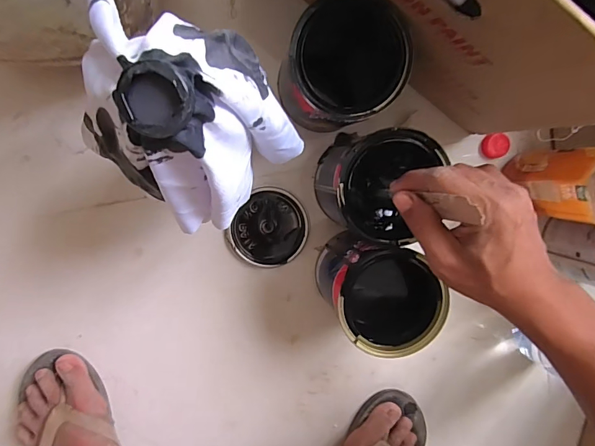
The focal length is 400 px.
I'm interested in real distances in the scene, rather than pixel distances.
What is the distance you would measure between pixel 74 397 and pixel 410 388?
0.43 meters

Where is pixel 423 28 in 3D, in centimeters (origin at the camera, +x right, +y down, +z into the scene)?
(10.7, -16.8, 35.5)

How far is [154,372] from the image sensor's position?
49.5 centimetres

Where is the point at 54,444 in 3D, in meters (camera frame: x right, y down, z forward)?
(-0.287, 0.261, 0.446)

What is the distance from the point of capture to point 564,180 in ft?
1.40

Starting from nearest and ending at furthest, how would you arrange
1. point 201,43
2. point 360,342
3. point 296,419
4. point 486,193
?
1. point 201,43
2. point 486,193
3. point 360,342
4. point 296,419

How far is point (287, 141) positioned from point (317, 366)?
0.35 meters

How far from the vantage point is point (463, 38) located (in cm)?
34.0

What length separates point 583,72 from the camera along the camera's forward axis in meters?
0.29

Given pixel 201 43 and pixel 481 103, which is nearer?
pixel 201 43

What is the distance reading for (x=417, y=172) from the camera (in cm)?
30.8

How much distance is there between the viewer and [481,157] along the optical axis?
1.721 feet

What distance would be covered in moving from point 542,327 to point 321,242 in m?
0.26

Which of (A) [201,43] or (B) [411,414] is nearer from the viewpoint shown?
(A) [201,43]

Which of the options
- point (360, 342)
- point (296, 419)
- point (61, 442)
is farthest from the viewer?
point (296, 419)

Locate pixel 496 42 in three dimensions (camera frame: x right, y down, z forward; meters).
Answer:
(0.150, -0.138, 0.318)

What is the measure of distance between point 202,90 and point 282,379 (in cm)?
43.4

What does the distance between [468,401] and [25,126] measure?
26.58 inches

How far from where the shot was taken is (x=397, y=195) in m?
0.32

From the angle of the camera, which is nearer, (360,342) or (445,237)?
(445,237)

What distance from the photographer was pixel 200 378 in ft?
1.65

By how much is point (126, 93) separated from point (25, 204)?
0.40 m

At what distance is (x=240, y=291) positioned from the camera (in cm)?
49.3
